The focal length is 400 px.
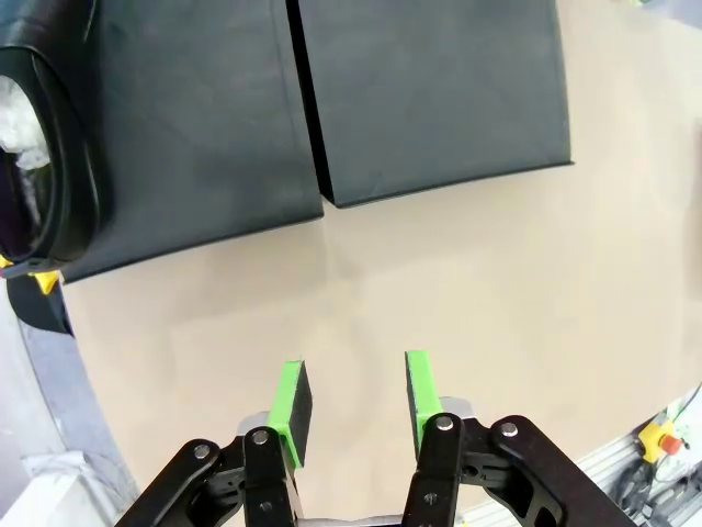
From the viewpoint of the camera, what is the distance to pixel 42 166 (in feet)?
0.626

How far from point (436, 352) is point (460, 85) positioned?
0.803 ft

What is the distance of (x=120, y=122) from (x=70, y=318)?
208mm

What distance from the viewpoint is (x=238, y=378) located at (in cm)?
35.2

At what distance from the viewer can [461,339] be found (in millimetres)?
380

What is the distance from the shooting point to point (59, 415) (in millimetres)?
1183

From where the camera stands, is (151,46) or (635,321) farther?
(635,321)

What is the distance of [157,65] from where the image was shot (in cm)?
21.7

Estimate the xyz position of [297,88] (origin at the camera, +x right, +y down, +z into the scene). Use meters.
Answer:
(-0.036, -0.121, 0.244)

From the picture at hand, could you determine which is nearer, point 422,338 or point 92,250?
point 92,250

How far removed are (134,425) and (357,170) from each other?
32.7 centimetres

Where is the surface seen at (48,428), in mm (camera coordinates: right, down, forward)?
(-1229, 639, 1180)

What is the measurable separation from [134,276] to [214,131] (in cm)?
16.5

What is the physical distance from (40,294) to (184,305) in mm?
663

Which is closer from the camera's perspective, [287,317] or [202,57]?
[202,57]

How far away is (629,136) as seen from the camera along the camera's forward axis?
381 mm

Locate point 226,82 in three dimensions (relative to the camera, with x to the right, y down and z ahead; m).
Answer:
(-0.083, -0.123, 0.233)

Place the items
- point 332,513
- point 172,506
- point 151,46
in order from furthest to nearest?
point 332,513, point 151,46, point 172,506

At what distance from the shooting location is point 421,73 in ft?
0.845

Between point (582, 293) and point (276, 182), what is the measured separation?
0.350 m

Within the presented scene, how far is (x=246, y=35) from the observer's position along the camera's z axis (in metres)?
0.222

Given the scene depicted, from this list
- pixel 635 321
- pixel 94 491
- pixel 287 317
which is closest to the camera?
pixel 287 317

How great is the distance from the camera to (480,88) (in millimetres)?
270
